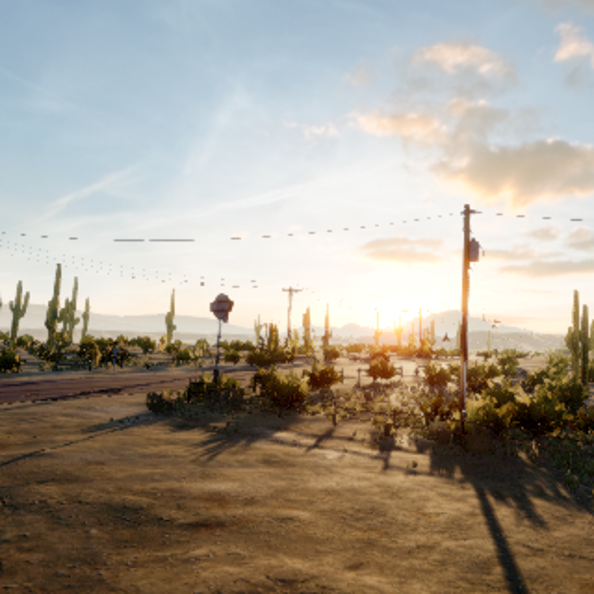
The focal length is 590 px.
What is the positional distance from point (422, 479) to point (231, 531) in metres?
5.87

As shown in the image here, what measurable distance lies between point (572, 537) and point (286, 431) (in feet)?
37.2

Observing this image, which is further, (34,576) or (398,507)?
(398,507)

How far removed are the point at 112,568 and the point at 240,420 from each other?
13.9 m

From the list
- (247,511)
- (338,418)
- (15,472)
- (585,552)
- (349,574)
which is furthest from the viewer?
(338,418)

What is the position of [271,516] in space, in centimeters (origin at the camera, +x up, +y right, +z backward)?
(-407, -39, -1117)

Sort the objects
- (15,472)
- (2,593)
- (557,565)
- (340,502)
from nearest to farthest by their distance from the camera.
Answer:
(2,593) → (557,565) → (340,502) → (15,472)

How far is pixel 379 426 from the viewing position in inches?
861

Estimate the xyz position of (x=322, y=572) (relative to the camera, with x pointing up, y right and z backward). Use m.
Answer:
(-3.98, 0.41, -8.67)

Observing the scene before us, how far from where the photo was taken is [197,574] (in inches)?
336

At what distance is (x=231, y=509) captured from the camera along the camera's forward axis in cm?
1148

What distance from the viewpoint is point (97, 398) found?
26716mm

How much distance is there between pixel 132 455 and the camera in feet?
50.9

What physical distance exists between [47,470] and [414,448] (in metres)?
10.5

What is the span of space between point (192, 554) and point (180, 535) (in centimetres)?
91

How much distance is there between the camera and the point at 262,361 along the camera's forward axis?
178 feet

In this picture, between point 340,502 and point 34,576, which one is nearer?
point 34,576

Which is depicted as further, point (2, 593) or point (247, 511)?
point (247, 511)

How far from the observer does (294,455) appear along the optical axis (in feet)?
54.3

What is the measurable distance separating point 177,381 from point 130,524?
83.1 ft

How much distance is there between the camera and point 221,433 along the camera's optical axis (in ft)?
64.3

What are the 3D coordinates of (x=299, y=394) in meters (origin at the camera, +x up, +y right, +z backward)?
(-4.11, 0.25, -24.82)

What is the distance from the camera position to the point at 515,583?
851cm
